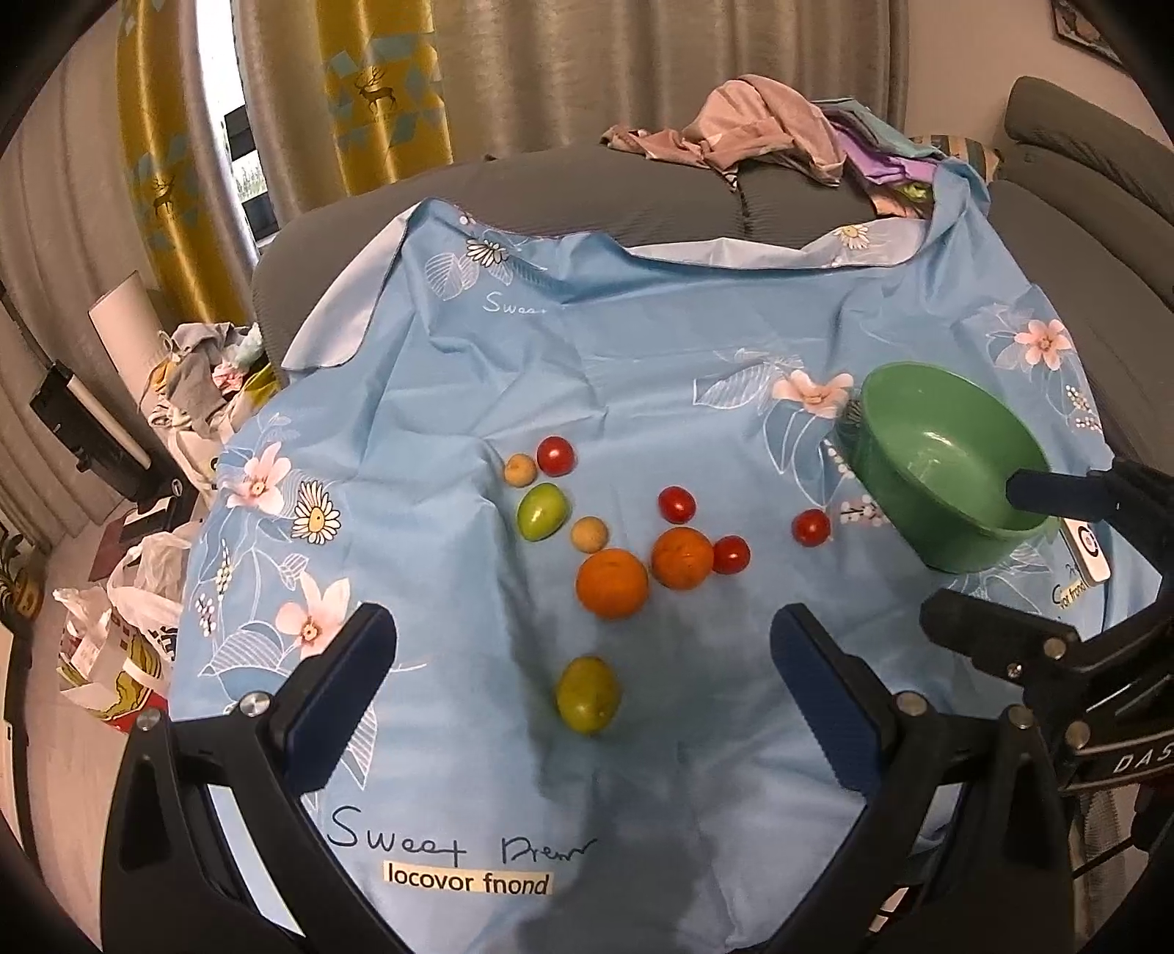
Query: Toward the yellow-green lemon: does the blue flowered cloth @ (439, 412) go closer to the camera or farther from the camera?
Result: closer
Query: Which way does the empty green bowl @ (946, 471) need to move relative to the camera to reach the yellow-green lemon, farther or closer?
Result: closer
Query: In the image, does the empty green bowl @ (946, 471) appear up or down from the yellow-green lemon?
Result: up
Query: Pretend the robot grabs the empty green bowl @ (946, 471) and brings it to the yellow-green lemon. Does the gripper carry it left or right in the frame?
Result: left
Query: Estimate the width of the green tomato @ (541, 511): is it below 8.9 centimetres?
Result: yes
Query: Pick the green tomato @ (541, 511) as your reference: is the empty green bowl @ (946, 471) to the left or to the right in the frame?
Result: right
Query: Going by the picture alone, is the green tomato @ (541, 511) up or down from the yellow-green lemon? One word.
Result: up
